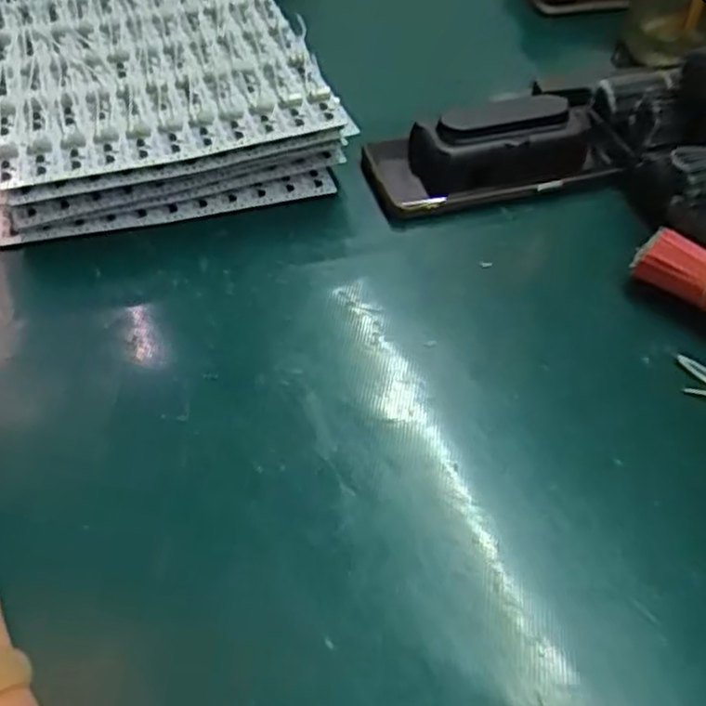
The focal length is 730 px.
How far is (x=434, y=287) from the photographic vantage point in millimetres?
396

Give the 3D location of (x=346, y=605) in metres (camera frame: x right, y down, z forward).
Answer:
(-0.002, 0.096, 0.279)

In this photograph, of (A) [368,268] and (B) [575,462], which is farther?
(A) [368,268]

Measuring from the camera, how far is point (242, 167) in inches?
16.85

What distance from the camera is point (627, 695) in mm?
258

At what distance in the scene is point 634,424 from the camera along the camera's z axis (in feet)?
1.09

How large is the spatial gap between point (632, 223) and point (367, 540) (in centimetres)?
26.1

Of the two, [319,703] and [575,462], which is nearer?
[319,703]

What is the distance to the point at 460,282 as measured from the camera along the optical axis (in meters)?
0.39

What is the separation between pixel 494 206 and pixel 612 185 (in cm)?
7.7

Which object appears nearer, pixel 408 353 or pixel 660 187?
pixel 408 353

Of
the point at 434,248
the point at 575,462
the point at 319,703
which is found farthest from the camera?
the point at 434,248

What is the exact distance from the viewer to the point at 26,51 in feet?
1.57

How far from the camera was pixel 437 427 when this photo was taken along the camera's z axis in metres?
0.33

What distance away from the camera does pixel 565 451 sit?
1.062 ft

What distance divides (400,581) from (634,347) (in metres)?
0.17

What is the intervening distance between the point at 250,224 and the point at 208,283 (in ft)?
0.18

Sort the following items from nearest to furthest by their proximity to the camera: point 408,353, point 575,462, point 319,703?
point 319,703
point 575,462
point 408,353

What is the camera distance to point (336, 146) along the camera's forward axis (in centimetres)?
44.2

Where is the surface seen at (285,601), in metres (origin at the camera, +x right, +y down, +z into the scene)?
(-0.026, 0.096, 0.281)

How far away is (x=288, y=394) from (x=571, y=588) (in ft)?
0.49

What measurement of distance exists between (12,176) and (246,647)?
0.27 metres

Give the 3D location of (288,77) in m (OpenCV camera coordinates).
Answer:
(-0.040, -0.172, 0.456)
